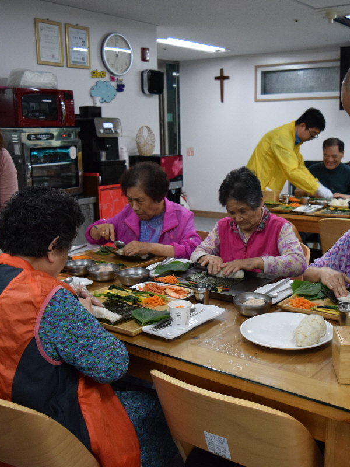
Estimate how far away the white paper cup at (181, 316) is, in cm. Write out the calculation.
Endpoints: (179, 299), (179, 329)
Actual span: about 9.8 cm
Span in the image = 329 - 299 = 30 px
Focal length: about 490 px
Depth = focal length * actual span / span in the image = 490 * 9.8 / 30 = 160.1 cm
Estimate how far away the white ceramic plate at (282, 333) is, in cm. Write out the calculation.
Endpoints: (240, 329), (332, 332)
Actual span: about 30.2 cm
Span in the image = sqrt((332 - 240)^2 + (332 - 329)^2) = 92 px
Depth = focal length * actual span / span in the image = 490 * 30.2 / 92 = 160.8 cm
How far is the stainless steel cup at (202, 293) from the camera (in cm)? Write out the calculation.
Endpoints: (202, 282), (202, 303)
Actual span: about 8.0 cm
Span in the image = 303 - 282 = 21 px
Depth = focal length * actual span / span in the image = 490 * 8.0 / 21 = 186.7 cm
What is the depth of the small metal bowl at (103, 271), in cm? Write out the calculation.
Endpoints: (87, 271), (119, 267)
Actual span: about 15.1 cm
Span in the image = sqrt((119 - 87)^2 + (271 - 267)^2) = 32 px
Depth = focal length * actual span / span in the image = 490 * 15.1 / 32 = 231.2 cm
